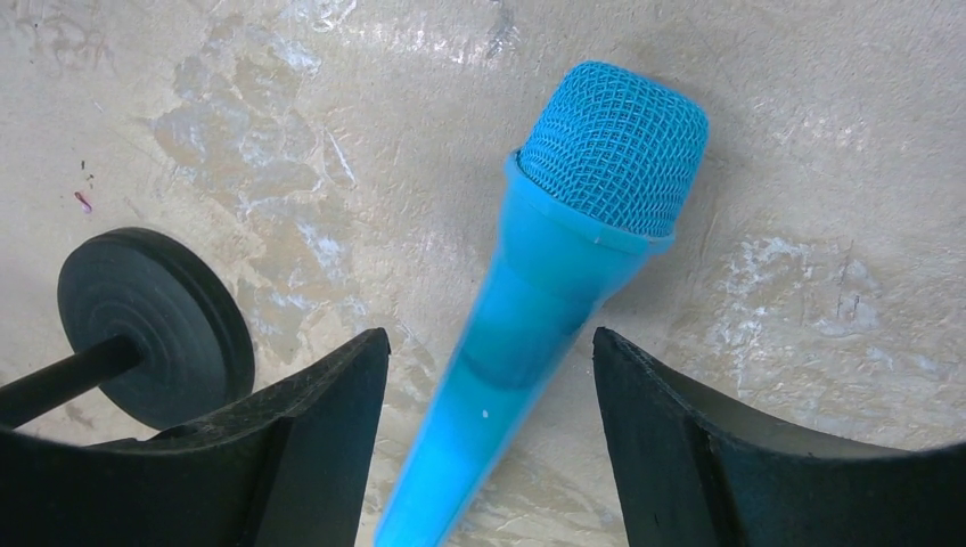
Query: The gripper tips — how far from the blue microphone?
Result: 6.7 centimetres, roughly.
